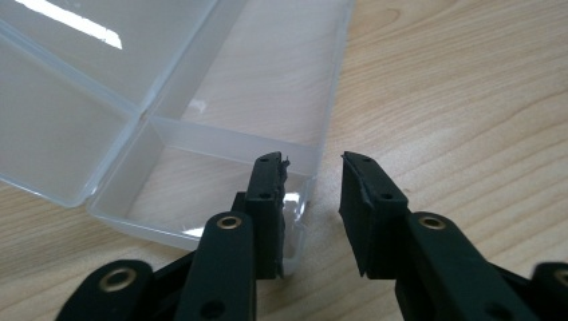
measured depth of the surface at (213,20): 18.1 centimeters.
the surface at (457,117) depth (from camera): 14.3 centimeters.
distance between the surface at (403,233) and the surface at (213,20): 17.0 centimeters.
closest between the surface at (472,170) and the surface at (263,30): The surface at (472,170).
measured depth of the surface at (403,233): 6.9 centimeters.
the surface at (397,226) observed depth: 7.2 centimeters.
